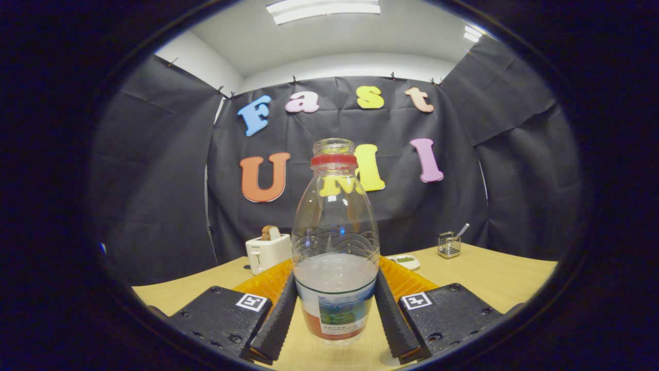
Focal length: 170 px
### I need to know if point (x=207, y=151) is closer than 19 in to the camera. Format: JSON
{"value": false}

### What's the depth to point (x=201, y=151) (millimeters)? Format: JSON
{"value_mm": 805}

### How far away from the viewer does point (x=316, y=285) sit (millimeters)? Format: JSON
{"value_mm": 87}

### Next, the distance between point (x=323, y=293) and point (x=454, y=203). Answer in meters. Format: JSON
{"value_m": 0.995}

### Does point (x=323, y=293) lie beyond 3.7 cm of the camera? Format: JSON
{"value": true}

